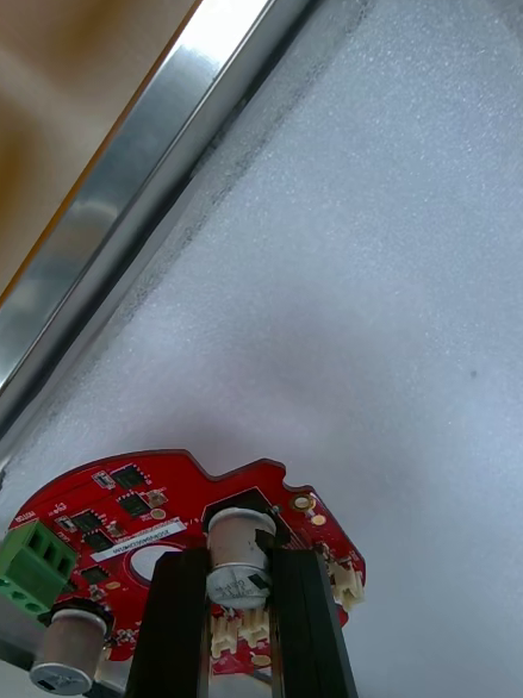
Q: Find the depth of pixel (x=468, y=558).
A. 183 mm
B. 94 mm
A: A
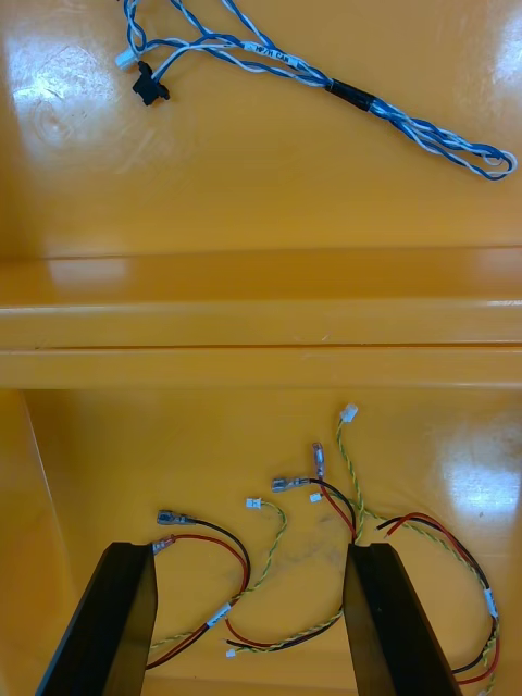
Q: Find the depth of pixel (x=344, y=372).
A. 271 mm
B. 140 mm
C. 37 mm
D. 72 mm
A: B
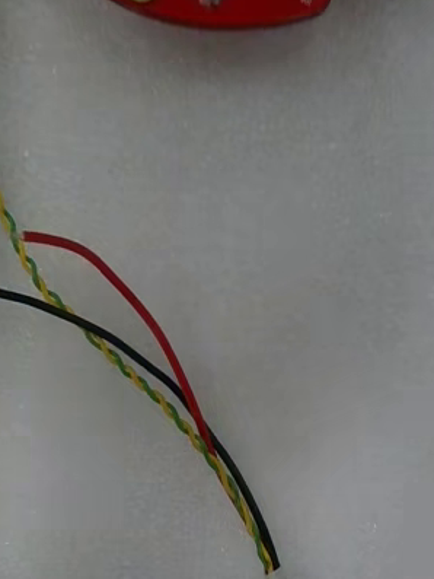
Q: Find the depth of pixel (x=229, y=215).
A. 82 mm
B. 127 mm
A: B
